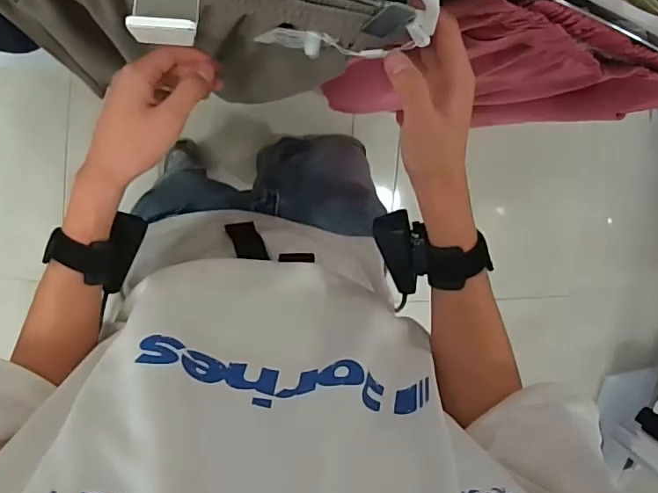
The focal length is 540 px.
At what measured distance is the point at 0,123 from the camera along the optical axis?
1216 mm

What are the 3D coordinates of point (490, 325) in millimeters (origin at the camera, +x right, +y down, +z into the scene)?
(136, 67, 435)

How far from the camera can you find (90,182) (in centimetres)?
38.2

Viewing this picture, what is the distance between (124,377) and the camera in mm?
291

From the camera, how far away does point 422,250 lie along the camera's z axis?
0.44m

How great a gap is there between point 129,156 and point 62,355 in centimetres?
16.3

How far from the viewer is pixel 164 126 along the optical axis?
0.39 m

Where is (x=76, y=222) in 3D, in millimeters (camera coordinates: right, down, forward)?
(-190, -16, 379)

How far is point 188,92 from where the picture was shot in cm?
39.5

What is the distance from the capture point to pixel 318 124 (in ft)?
4.85

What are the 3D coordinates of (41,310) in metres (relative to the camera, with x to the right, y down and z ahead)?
(-0.216, 0.055, 0.372)

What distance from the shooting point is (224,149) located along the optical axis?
1350 mm

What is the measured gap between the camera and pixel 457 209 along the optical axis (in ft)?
1.34
